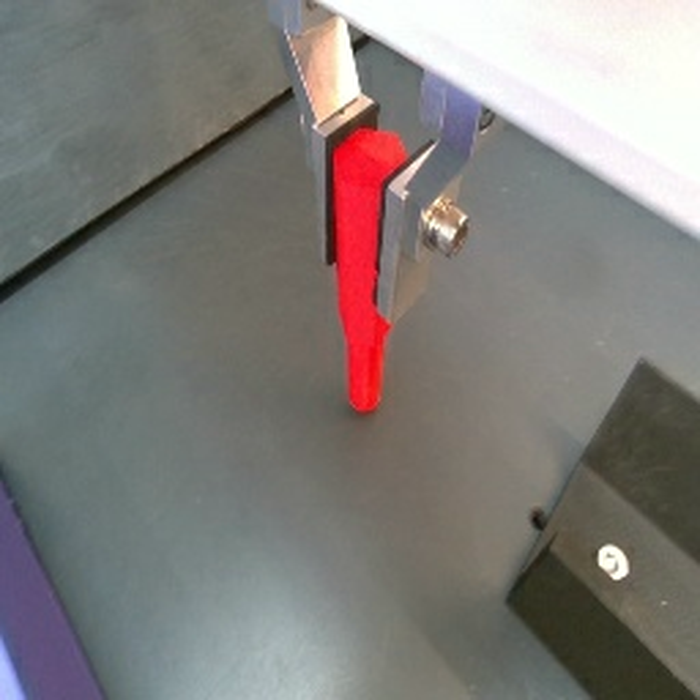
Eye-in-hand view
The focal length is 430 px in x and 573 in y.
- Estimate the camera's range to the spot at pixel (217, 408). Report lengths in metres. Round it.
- 0.21 m
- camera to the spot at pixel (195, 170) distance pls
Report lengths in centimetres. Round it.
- 30 cm
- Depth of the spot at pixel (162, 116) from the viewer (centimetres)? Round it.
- 28 cm
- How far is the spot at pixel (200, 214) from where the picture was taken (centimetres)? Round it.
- 27 cm
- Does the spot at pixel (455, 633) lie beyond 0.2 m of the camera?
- No
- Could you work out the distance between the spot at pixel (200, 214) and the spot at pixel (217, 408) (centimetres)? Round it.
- 11 cm
